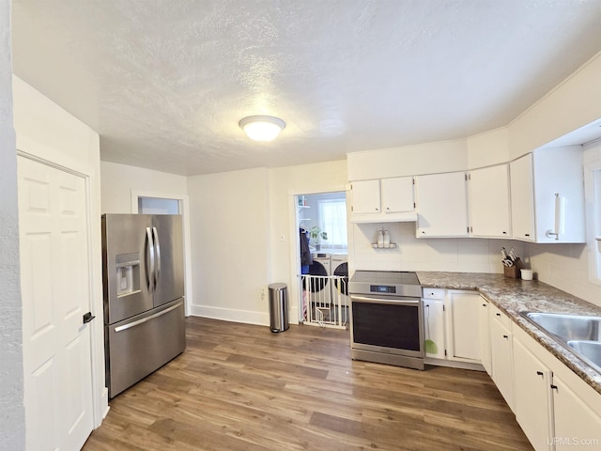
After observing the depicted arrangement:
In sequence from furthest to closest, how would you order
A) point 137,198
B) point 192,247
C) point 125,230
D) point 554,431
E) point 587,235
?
point 192,247 → point 137,198 → point 125,230 → point 587,235 → point 554,431

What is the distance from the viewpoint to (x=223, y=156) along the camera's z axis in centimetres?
318

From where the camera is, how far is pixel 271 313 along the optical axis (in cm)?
365

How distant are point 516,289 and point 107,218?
3.75m

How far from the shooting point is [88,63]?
4.39ft

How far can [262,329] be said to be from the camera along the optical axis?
147 inches

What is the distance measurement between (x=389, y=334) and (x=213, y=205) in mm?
3154

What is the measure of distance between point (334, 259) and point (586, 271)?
3109 mm

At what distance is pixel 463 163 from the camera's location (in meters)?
2.79

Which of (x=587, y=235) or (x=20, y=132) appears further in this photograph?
(x=587, y=235)

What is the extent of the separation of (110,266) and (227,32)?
7.25 feet

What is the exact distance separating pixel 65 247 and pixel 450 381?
339 centimetres

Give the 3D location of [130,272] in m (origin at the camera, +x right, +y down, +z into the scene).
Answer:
(-1.71, 0.48, 2.57)

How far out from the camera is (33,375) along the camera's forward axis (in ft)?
4.71

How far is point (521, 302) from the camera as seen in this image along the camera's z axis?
6.48 ft

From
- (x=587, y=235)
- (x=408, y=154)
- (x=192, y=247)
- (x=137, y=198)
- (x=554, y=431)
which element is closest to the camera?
(x=554, y=431)

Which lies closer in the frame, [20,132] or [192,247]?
[20,132]

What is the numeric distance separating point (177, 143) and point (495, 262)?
3743 millimetres

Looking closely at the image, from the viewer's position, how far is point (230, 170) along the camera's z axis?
13.1ft

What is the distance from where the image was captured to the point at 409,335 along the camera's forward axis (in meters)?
2.63

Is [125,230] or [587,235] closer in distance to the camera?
[587,235]

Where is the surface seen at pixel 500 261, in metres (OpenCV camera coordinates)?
(2.27, 0.41, 2.90)

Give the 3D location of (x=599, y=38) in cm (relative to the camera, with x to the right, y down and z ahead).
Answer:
(149, -93, 127)
